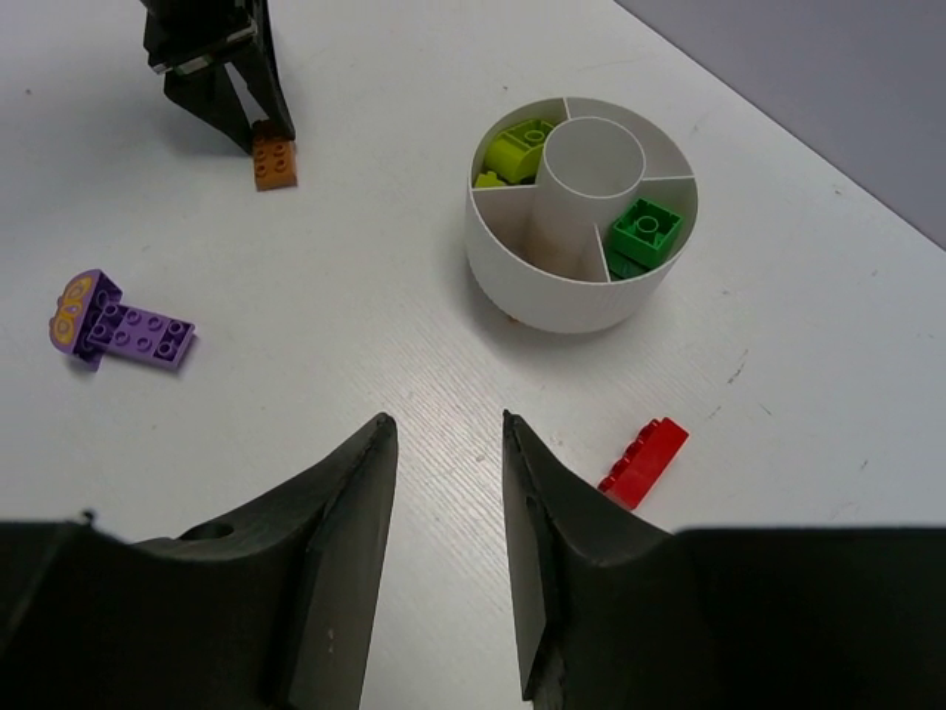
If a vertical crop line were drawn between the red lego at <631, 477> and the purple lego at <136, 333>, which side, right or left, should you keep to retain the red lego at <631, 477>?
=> right
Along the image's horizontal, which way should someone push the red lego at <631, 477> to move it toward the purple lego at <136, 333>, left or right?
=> left
